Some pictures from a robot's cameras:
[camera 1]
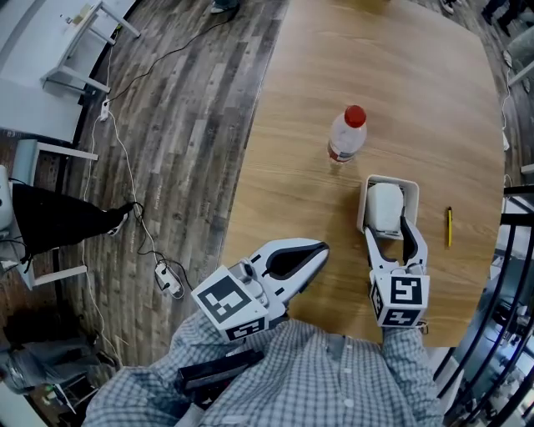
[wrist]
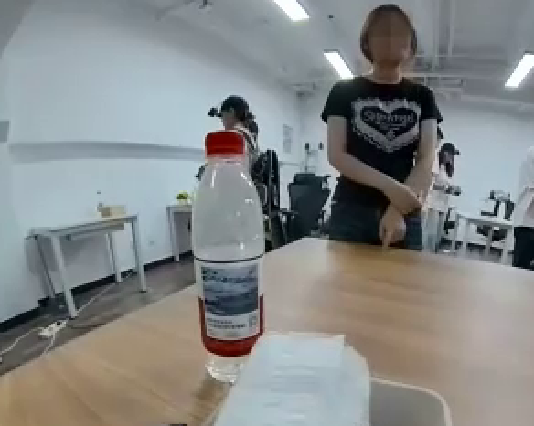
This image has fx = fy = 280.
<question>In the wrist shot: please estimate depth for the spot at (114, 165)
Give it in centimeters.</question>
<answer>269.5 cm, roughly.</answer>
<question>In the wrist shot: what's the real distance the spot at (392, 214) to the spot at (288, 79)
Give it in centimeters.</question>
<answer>495.4 cm or so.</answer>
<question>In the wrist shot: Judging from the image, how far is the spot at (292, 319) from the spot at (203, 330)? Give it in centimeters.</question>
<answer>Straight line: 16.5 cm.</answer>
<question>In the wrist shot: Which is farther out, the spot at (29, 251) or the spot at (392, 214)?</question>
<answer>The spot at (29, 251), I'd say.</answer>
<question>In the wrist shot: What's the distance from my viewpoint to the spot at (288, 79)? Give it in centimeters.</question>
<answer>The spot at (288, 79) sits about 516.0 cm away.</answer>
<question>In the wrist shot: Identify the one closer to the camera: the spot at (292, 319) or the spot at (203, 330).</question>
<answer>The spot at (203, 330) is nearer.</answer>
